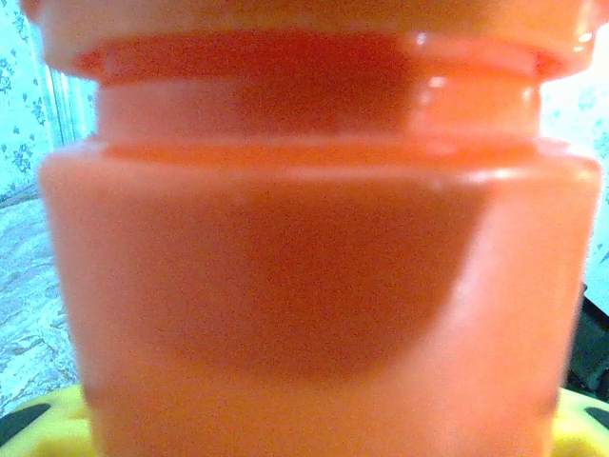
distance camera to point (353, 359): 4.5 centimeters
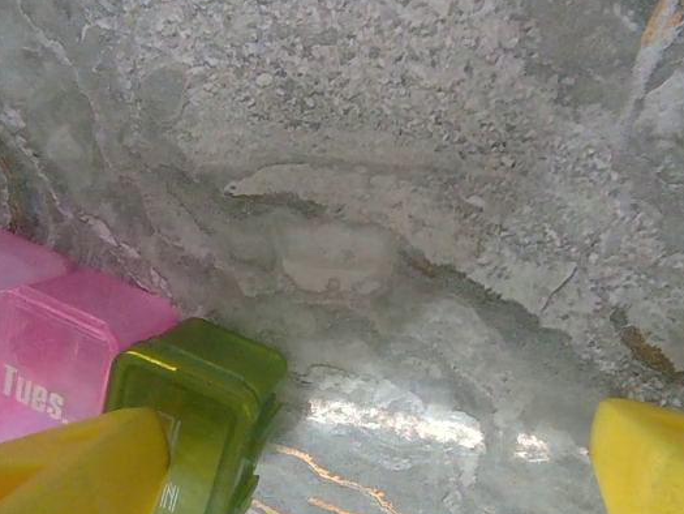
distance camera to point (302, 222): 10.6 centimeters
